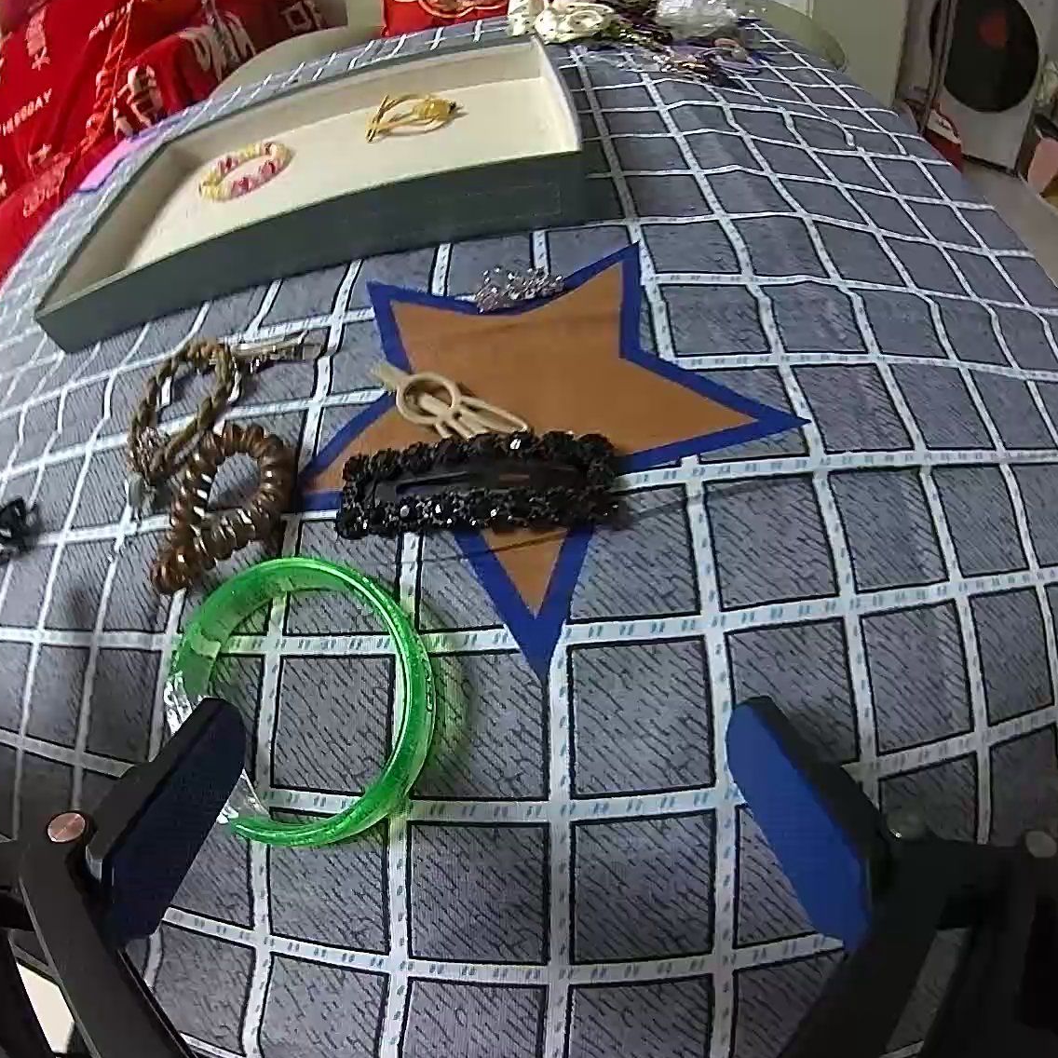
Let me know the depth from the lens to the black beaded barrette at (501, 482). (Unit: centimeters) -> 15.5 cm.
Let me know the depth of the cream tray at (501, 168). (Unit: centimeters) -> 18.1 cm.
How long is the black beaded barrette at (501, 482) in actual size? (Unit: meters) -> 0.079 m.
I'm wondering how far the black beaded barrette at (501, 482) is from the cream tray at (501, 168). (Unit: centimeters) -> 12.6 cm.
